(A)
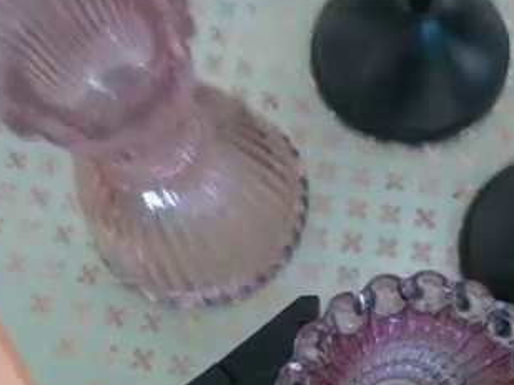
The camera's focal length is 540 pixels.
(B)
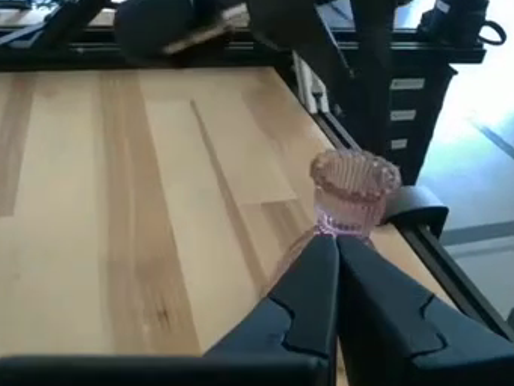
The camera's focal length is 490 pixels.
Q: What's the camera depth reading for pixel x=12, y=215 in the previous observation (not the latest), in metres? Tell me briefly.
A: Around 0.19 m.
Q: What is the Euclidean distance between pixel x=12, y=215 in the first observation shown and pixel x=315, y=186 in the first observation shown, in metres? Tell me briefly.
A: 0.10 m or so.
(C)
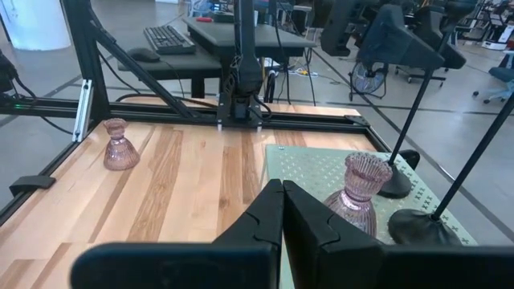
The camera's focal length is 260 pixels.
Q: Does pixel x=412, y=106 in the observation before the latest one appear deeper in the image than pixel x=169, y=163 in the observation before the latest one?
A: yep
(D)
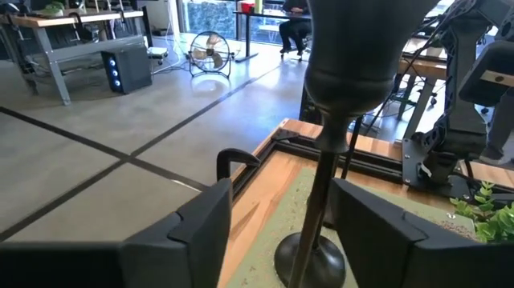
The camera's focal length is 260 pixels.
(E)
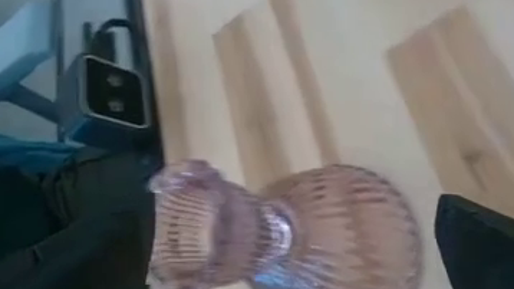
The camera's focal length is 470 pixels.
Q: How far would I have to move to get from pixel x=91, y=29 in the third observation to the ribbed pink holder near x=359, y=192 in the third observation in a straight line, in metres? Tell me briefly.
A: Best guess: 0.65 m.
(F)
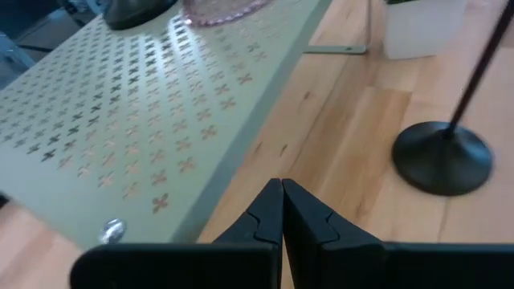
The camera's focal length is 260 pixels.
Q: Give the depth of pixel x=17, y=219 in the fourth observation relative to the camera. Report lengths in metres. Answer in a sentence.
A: That's 1.54 m.
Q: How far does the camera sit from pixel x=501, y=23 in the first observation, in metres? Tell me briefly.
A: Approximately 0.18 m.
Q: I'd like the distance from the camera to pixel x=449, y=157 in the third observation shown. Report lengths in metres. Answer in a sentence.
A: I'd say 2.53 m.
